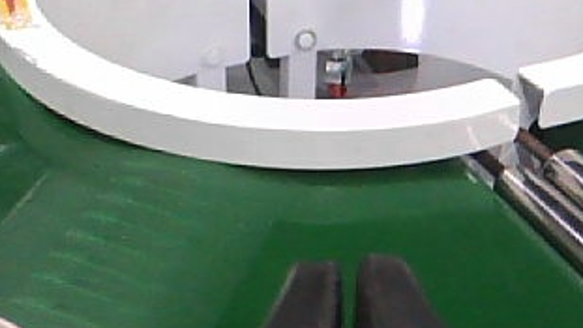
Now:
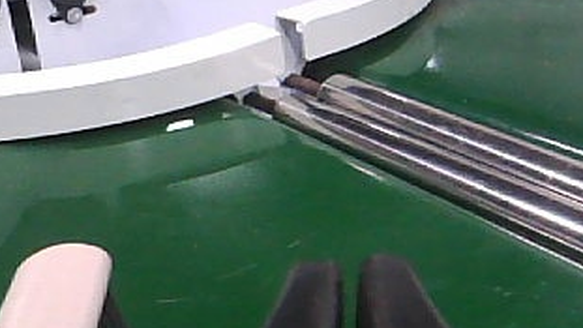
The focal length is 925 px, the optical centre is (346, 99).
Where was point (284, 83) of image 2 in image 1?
[512, 140]
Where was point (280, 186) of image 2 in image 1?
[498, 298]
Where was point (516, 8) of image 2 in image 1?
out of view
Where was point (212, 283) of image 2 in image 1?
out of view
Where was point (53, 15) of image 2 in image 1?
out of view
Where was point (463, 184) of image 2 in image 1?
out of view
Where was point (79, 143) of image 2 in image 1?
[307, 182]
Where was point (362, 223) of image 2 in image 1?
out of view
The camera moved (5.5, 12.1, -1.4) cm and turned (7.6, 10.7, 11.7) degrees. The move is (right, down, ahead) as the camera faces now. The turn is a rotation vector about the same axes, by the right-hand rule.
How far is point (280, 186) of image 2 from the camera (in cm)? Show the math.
In image 1: (498, 298)
Lens distortion: small
With the camera's turn undone = (498, 298) rotated by (-7.6, -10.7, -11.7) degrees = (378, 407)
Disparity in y = 407 - 186 = 221 px
Pixels from centre = 407 - 99 = 308 px
Depth = (focal length * move down - pixels from centre * move ahead) / disparity = (925 * 12.1 - 308 * (-1.4)) / 221 = (11192.5 - (-431.2)) / 221 = 11623.7 / 221 = 52.6 cm
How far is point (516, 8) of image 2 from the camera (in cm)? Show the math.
In image 1: out of view, so can't triangulate
Depth by eye: about 81.8 cm
